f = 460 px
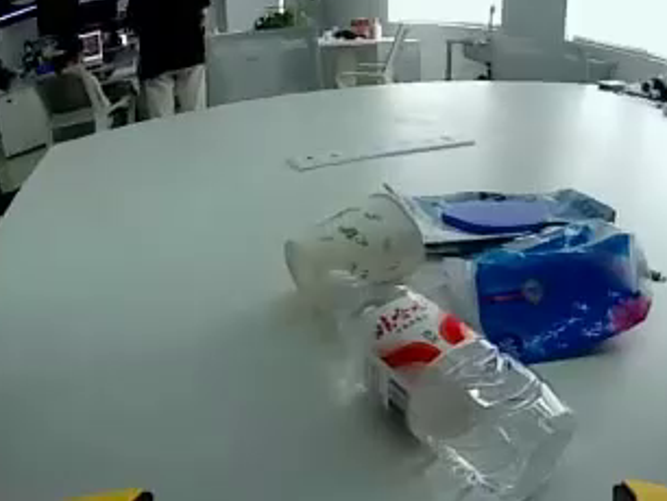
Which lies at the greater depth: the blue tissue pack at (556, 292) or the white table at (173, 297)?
The white table.
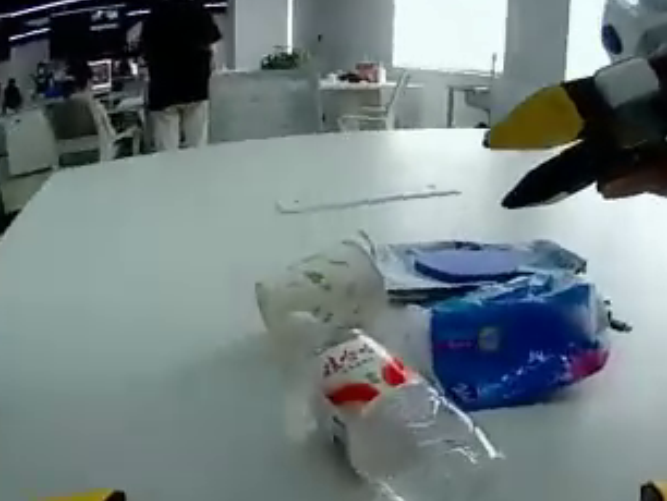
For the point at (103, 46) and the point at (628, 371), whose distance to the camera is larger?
The point at (103, 46).
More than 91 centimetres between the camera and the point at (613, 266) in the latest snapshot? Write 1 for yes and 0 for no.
0
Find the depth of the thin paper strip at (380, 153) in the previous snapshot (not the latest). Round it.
Roughly 66 centimetres.
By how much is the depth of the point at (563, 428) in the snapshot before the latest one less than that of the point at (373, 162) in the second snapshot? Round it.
74 centimetres.
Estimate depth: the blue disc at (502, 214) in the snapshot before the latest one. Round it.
Roughly 43 centimetres.
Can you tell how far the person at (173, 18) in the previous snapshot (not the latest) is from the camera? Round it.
Roughly 231 centimetres.
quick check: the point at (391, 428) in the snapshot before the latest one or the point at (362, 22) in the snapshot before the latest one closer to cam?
The point at (391, 428) in the snapshot before the latest one.
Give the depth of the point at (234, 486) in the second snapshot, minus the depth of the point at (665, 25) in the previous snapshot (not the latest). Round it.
-165 centimetres.
